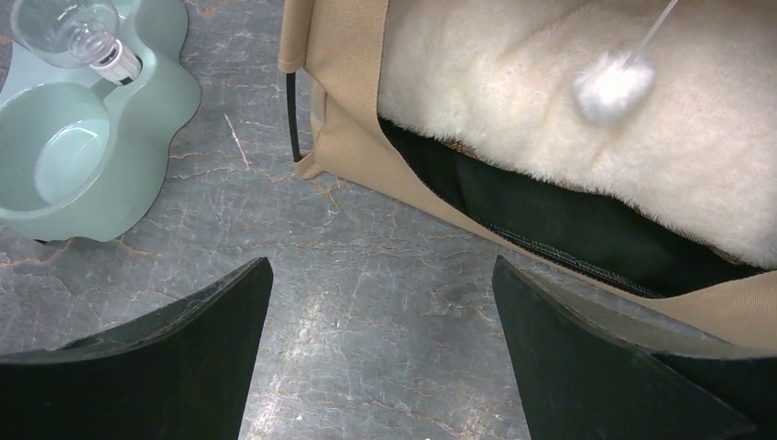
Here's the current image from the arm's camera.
Operator: what's the x/y/z offset of the white pompom from the fingertips in cm? camera axes: x right, y forward, z up
Robot: [12.3, 6.2, 9.0]
